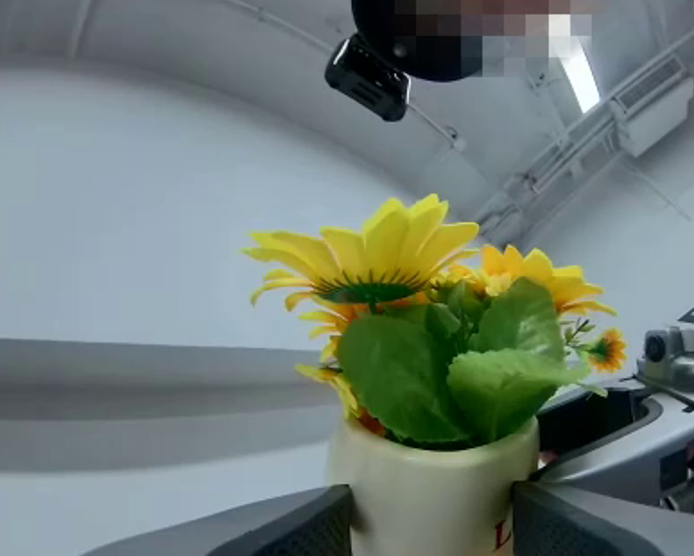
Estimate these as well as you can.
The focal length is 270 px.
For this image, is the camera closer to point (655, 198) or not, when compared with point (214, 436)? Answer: no
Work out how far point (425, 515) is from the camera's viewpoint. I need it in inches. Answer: approx. 2.4 in
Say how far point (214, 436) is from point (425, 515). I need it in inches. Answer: approx. 21.9 in
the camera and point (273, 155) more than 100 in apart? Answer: no
